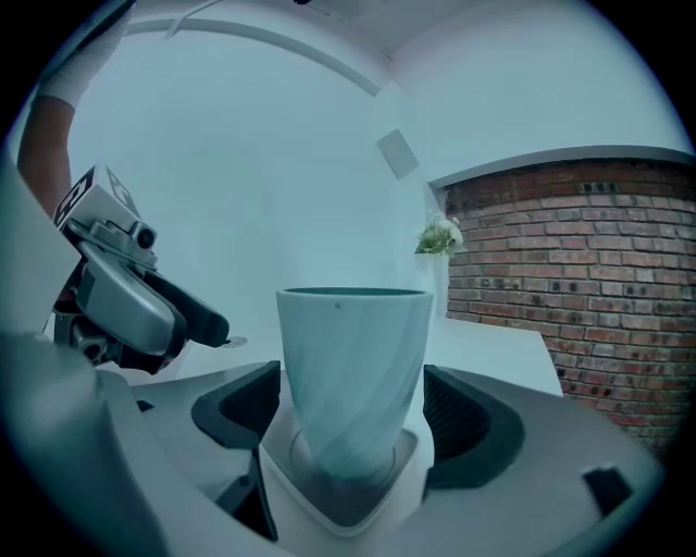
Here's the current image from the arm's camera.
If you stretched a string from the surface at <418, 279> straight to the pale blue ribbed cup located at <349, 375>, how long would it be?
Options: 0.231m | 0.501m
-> 0.501m
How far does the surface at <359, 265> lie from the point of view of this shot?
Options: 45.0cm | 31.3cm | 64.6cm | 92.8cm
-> 64.6cm
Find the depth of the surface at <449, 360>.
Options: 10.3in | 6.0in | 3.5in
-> 10.3in
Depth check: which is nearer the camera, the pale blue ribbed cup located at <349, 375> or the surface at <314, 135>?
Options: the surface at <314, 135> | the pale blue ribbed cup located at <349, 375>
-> the pale blue ribbed cup located at <349, 375>
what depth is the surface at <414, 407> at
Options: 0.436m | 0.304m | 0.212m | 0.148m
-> 0.148m
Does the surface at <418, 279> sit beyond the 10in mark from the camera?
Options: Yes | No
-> Yes
